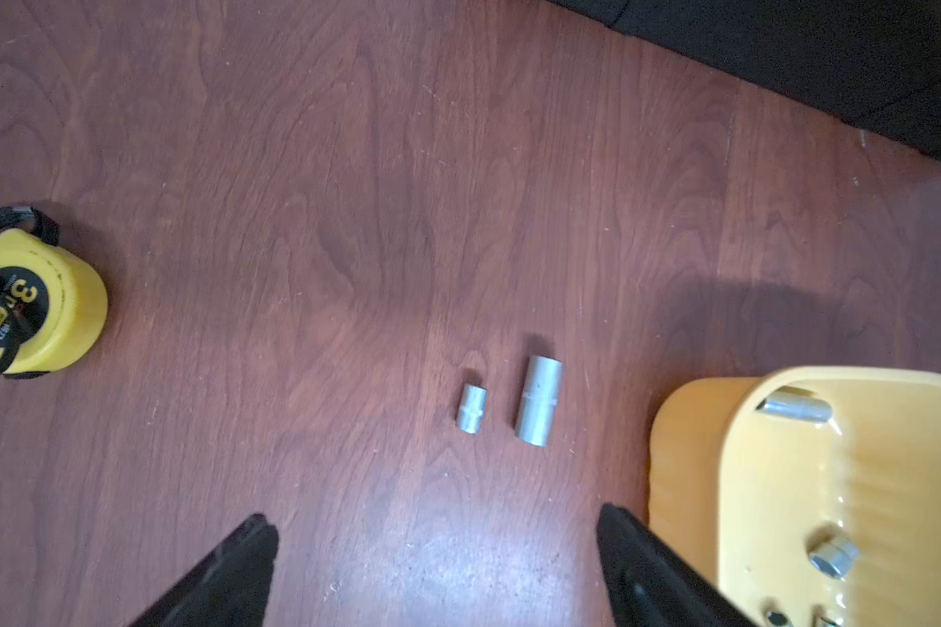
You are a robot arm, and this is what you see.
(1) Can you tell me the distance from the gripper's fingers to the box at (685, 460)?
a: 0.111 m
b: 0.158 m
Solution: b
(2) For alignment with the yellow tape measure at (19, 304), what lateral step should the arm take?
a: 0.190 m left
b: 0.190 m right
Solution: a
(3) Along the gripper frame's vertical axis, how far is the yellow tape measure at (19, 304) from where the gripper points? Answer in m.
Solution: 0.019 m up
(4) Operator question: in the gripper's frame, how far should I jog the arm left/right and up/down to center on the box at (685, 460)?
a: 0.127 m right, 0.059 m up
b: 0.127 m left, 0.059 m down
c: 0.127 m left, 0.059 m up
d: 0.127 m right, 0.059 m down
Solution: d
